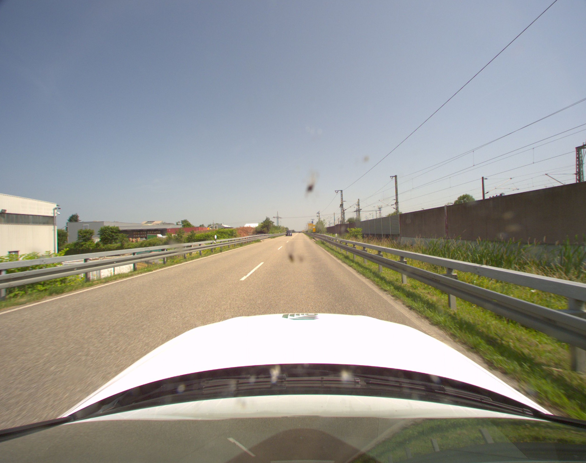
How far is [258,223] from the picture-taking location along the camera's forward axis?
61172mm

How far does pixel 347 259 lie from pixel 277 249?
9.11 m

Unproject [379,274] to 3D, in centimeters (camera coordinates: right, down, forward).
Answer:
(284, 150, 753)

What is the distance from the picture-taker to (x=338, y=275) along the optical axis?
7.51 meters

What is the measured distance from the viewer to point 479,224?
12.1 meters

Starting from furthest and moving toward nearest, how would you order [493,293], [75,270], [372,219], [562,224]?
[372,219], [562,224], [75,270], [493,293]

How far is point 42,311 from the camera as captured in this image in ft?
14.0

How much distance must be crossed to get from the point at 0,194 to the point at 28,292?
4134 centimetres

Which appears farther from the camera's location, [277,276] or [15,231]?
[15,231]

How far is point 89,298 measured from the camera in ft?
17.0

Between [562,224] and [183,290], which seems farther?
[562,224]

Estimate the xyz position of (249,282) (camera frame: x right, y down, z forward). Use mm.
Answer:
(-1443, 1567, 6593)

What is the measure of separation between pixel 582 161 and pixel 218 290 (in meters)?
47.3

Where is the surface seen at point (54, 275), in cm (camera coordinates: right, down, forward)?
(-647, 118, 585)

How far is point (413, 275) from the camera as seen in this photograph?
17.2 ft

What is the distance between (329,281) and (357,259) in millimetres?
5861

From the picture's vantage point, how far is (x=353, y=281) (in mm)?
6625

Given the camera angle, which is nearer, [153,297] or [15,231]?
[153,297]

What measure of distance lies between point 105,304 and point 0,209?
43643mm

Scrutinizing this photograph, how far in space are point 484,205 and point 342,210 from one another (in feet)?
125

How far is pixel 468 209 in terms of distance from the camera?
42.2 feet

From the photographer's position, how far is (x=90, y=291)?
229 inches

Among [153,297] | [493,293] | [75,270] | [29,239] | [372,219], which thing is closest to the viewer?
[493,293]
